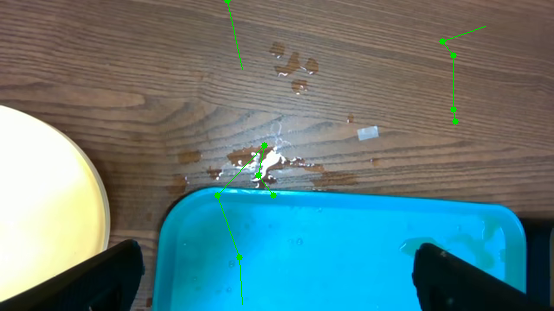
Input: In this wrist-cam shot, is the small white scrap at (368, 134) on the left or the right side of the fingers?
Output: right
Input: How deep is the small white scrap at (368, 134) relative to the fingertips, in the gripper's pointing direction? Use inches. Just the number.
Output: 8.7
